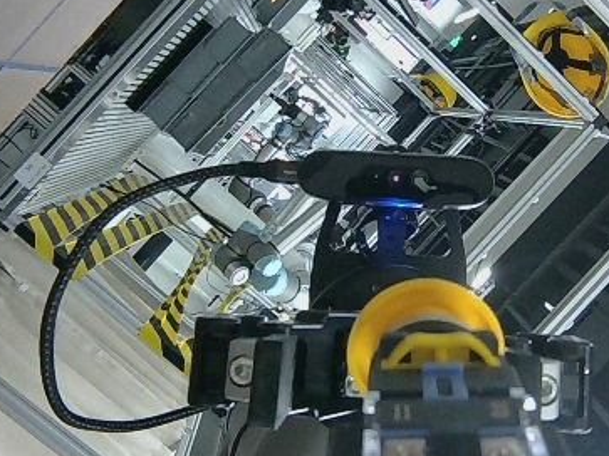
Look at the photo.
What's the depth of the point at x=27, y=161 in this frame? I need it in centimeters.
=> 186.9 centimeters
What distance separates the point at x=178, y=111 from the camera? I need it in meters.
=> 2.152 meters
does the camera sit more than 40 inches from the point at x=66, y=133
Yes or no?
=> yes
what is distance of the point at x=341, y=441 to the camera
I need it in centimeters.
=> 14.6 centimeters
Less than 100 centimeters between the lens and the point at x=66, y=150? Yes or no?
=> no
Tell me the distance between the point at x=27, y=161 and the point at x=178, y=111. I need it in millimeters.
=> 441 millimeters
